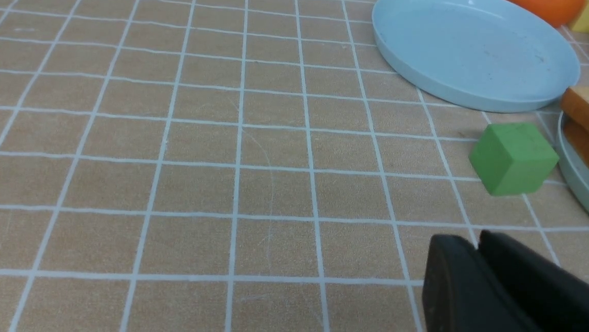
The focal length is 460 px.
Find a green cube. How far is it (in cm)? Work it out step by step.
Location: (513, 159)
Edges: (486, 127), (536, 190)
Size in pixels = sqrt((536 - 486)^2 + (190 - 127)^2) = 80 px
Physical size ≈ 5.4 cm
Distance = focal length * physical size / size in pixels = 460 * 5.4 / 80 = 31.1 cm
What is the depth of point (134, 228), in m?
0.250
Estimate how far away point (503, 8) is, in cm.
46.5
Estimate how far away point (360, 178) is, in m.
0.300
